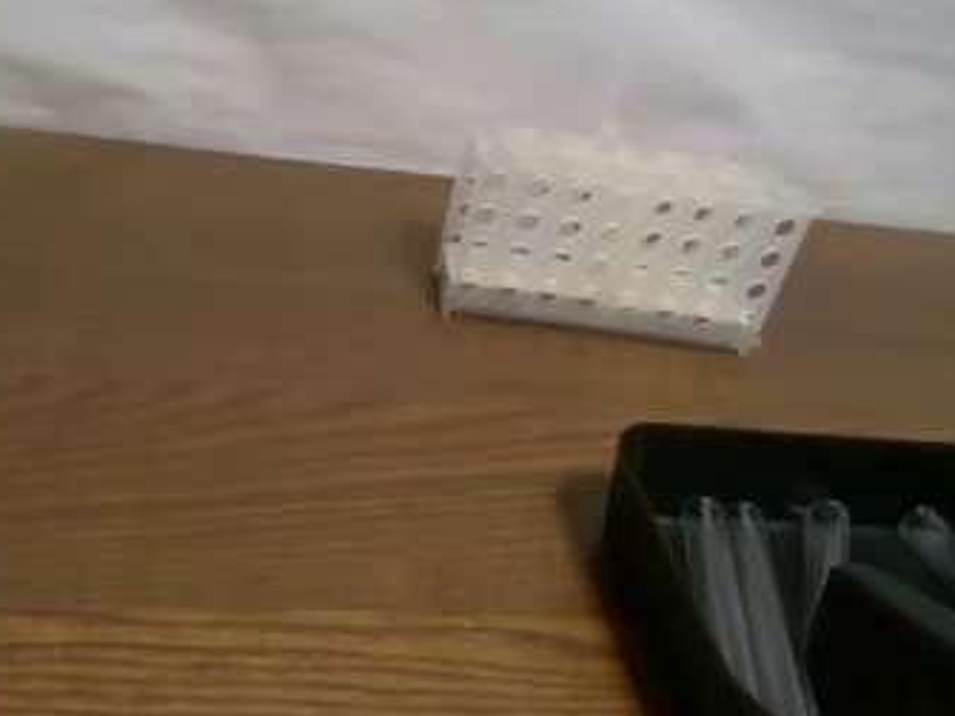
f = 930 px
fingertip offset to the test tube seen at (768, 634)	right by 13.9 cm / down by 18.9 cm / forward by 17.8 cm
